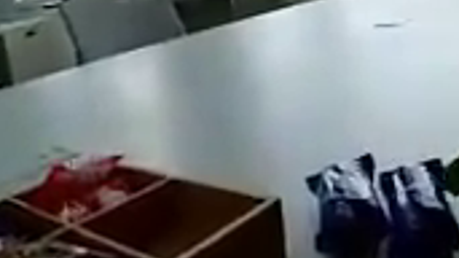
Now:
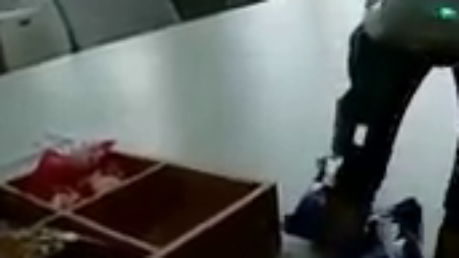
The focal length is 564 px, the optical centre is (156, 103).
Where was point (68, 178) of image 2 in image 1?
[76, 192]
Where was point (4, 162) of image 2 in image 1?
[11, 176]
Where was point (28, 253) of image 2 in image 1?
out of view
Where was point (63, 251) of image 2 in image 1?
out of view
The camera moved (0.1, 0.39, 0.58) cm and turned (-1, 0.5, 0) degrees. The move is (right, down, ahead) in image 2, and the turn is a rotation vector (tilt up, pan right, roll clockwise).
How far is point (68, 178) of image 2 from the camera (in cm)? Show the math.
In image 1: (76, 192)
Lens distortion: small
Without the rotation = (76, 192) rotated by (1, -0.5, 0) degrees = (71, 182)
Parallax in y = 182 - 178 = 4 px, too small to triangulate
Depth by eye: about 43.8 cm
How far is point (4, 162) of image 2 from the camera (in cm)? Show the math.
In image 1: (11, 176)
Lens distortion: too large to triangulate
Depth by eye: about 64.8 cm
